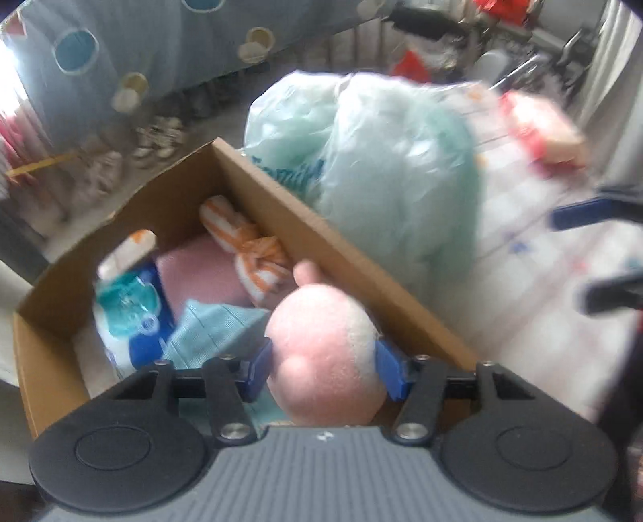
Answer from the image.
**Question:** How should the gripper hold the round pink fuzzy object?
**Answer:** Gently, without squeezing it hard

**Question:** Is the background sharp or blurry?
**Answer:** Somewhat blurry and hazy

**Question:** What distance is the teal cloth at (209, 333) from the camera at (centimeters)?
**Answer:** The depth at the teal cloth at (209, 333) is 23.6 cm.

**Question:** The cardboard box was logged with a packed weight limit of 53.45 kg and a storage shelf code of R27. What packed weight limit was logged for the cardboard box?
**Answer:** The logged packed weight limit for the cardboard box is 53.45 kg.

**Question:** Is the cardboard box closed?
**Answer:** No, it's open

